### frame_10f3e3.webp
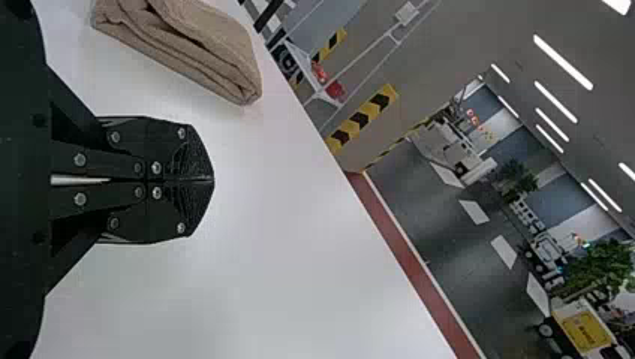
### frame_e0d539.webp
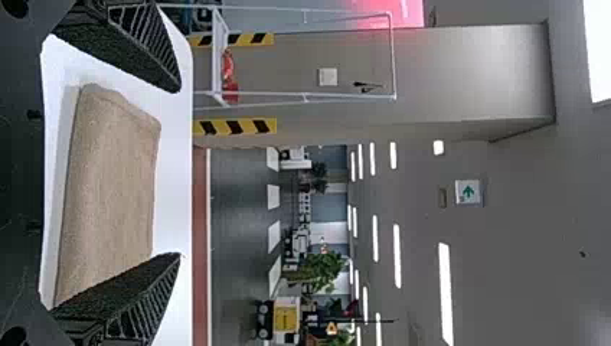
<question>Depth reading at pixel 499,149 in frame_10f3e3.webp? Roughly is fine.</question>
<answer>11.8 metres.</answer>
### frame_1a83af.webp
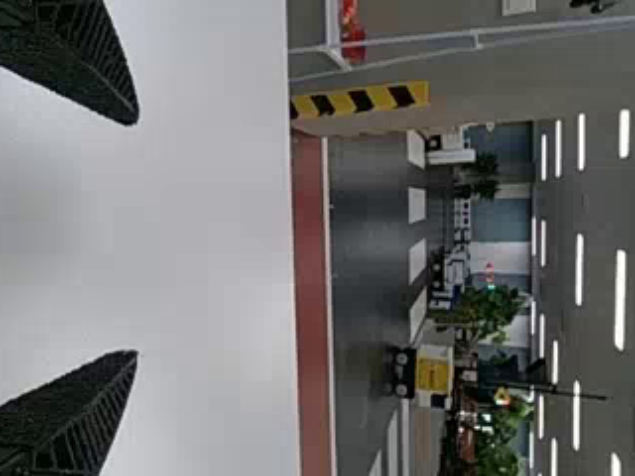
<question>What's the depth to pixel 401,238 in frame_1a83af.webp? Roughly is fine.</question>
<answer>5.9 metres.</answer>
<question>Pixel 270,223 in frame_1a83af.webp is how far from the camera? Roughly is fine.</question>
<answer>0.5 metres.</answer>
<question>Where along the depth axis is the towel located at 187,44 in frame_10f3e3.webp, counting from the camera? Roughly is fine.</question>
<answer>0.4 metres.</answer>
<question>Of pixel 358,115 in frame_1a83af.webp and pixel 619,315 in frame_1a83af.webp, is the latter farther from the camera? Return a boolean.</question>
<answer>True</answer>
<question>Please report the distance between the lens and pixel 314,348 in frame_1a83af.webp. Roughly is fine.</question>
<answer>2.9 metres.</answer>
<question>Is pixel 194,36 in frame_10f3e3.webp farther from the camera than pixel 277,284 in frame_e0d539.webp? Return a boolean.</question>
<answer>False</answer>
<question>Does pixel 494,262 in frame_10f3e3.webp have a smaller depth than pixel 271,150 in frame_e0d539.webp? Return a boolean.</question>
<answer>True</answer>
